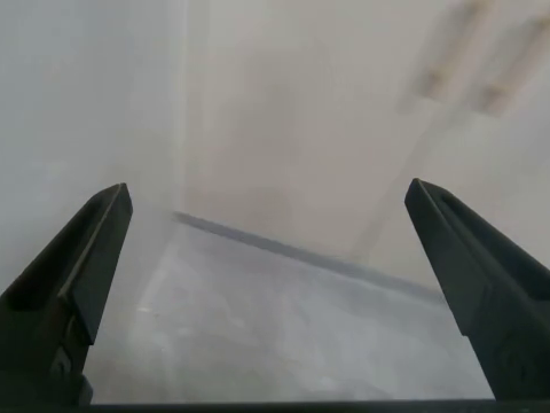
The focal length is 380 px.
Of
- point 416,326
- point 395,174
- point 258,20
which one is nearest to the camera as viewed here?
point 258,20

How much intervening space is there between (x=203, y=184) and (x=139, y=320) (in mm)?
323

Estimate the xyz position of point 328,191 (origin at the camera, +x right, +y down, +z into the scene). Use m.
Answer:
(0.098, -0.029, 0.717)

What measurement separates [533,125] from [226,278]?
25.49 inches

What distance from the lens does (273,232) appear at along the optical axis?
2.796 feet

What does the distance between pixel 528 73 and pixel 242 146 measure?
1.348 ft

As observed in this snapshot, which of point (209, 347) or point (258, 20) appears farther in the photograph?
point (209, 347)

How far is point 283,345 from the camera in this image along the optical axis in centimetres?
82.6

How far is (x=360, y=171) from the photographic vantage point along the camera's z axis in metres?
0.664

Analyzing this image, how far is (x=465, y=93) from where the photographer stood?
0.515 m

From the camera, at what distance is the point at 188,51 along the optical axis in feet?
1.737

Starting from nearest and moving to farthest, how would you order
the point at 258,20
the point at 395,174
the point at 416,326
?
the point at 258,20, the point at 395,174, the point at 416,326

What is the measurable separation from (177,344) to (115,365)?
12.7cm

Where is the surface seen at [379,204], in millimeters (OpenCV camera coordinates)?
(194, -3, 719)

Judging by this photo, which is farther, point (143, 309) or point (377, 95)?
point (143, 309)

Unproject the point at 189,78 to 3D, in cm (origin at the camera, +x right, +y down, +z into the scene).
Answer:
(-13.2, -19.6, 56.8)

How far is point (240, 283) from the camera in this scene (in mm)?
887

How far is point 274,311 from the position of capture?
0.867 metres

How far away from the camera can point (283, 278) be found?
0.917 meters

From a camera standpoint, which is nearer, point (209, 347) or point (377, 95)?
point (377, 95)

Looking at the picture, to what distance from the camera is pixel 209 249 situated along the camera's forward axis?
91.3 cm

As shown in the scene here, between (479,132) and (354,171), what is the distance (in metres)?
0.192

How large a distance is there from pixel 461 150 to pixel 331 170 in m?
0.200
